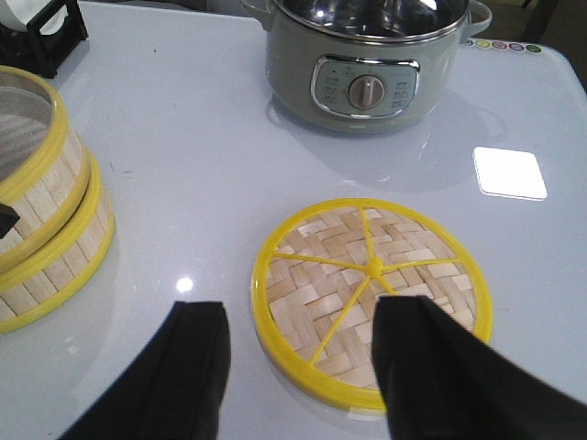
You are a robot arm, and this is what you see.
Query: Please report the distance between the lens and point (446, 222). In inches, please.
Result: ~19.5 in
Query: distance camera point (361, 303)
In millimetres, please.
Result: ~387 mm
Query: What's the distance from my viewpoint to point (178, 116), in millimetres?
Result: ~589 mm
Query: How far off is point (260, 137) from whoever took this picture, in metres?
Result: ~0.572 m
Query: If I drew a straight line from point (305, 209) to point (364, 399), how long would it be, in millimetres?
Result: ~196 mm
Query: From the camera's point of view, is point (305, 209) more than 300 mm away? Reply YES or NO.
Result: YES
